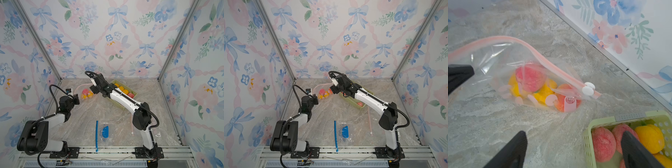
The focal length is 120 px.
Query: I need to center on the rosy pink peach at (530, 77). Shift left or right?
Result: left
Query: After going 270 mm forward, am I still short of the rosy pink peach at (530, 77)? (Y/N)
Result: N
